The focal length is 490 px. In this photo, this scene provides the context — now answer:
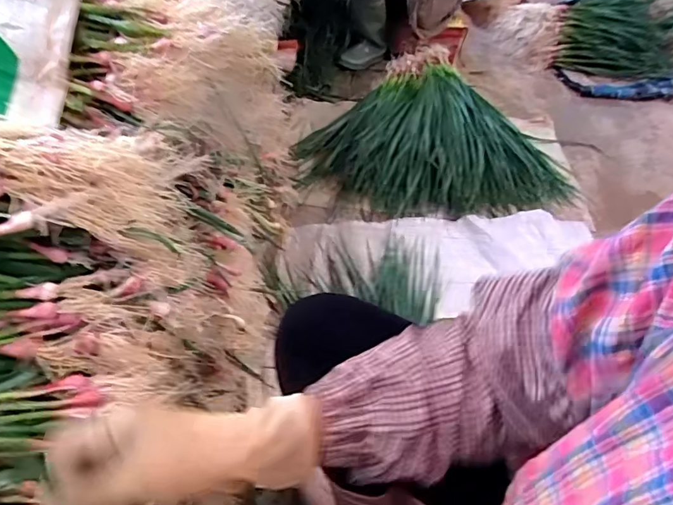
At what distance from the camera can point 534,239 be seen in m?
1.250

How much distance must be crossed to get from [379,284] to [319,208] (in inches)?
11.66

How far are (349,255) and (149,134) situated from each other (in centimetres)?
68.5

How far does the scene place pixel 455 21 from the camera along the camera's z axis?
1762mm

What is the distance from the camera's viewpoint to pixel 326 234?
1.211 metres

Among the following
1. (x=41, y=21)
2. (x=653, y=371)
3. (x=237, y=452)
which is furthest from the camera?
(x=41, y=21)

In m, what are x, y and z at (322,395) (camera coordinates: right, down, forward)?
(-0.010, 0.106, 0.365)

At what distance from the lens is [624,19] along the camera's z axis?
72.69 inches

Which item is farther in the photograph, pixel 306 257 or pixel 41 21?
pixel 306 257

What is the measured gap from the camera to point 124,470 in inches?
12.04

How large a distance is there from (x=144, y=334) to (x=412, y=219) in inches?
35.04

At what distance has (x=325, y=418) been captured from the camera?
35.7 centimetres

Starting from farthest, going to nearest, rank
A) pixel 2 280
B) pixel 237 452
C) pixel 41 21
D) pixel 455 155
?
pixel 455 155 > pixel 41 21 > pixel 2 280 > pixel 237 452

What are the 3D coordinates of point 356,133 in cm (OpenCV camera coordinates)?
(5.7, -33.8, 138.8)

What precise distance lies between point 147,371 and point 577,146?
1.496 meters

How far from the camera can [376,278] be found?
112.5cm

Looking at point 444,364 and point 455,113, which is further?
point 455,113

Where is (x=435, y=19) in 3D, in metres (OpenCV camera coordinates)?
(0.342, -0.802, 1.686)

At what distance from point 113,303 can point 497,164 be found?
1.106 meters

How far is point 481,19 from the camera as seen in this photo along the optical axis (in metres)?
1.968

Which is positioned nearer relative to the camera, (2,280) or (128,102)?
(2,280)

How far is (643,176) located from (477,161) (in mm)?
552

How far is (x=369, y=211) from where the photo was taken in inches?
50.37
